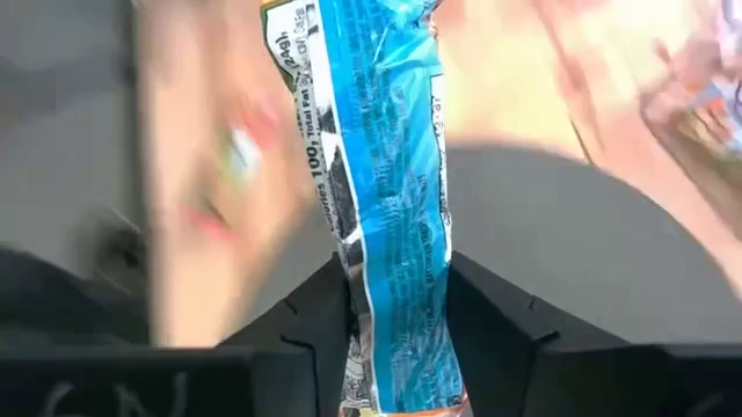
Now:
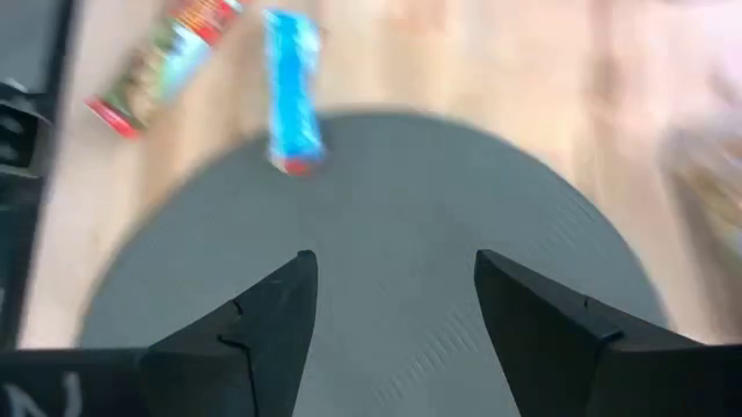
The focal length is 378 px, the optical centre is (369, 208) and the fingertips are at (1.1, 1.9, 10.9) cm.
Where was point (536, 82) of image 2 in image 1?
[523, 93]
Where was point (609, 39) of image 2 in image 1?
[561, 47]
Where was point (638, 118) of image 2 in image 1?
[609, 94]
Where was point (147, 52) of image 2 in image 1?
[214, 159]
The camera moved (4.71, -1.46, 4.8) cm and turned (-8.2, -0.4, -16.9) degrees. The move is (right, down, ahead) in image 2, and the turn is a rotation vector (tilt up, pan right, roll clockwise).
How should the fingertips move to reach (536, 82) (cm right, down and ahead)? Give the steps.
In image 1: (523, 93)
Lens distortion: small
With the camera's turn undone = (523, 93) rotated by (8.2, 0.4, 16.9) degrees = (570, 85)
Shift in x = 570 - 536 = 34 px
Pixels from centre = 570 - 369 = 201 px
Depth = (focal length · move right - pixels from centre · move ahead) / shift = (378 · 4.71 - 201 · 4.8) / 34 = (1780.38 - 964.8) / 34 = 815.58 / 34 = 24.0 cm
Right of the camera = (x - centre x) · depth / focal length = (536 - 369) · 24.0 / 378 = 10.6 cm
Down from the camera = (y - centre y) · depth / focal length = (82 - 208) · 24.0 / 378 = -8.0 cm
From the fingertips = (right, down, depth) - fingertips = (10.6, -8.0, 24.0) - (1.1, 1.9, 10.9) = (9.5, -9.9, 13.1) cm
Between the fingers? no
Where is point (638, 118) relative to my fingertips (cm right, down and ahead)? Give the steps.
In image 1: (609, 94)
Lens distortion: small, but the point shifts too little to triangulate reliably
Depth by eye ≈ 23.3 cm
Right of the camera ≈ 16.8 cm
Down from the camera ≈ -5.6 cm
From the fingertips = (right, down, depth) - fingertips = (16.8, -5.6, 23.3) - (1.1, 1.9, 10.9) = (15.7, -7.5, 12.4) cm
Between the fingers? no
